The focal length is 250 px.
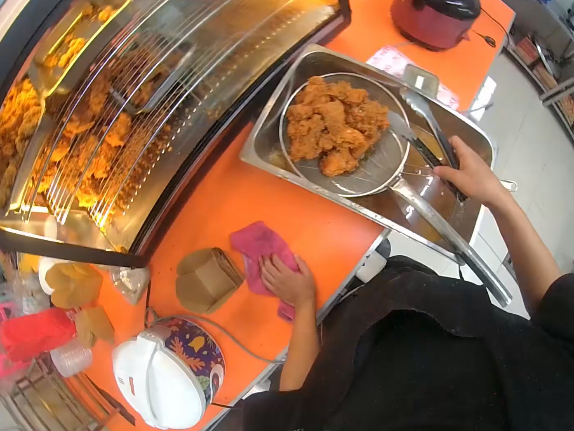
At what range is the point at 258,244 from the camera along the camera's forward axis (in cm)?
61.0

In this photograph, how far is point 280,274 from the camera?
56.7 centimetres

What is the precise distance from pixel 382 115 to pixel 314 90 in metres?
0.17

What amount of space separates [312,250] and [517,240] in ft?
1.70

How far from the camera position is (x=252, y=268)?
617 mm

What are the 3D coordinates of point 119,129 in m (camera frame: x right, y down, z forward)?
(-0.388, -0.203, 0.469)

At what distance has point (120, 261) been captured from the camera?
1.933ft

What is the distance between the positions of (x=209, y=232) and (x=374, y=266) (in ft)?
1.39

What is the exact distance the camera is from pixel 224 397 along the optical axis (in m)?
0.62

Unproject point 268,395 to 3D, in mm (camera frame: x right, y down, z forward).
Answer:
(-35, 300, 348)

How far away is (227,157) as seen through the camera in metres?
0.68

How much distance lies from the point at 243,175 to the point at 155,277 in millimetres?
386

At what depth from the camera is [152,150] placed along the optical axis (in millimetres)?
538

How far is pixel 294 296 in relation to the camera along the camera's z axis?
0.56 meters

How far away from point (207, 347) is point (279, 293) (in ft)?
0.76

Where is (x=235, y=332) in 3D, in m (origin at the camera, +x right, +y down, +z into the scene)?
(-0.142, 0.309, 0.617)

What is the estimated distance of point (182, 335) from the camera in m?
0.52
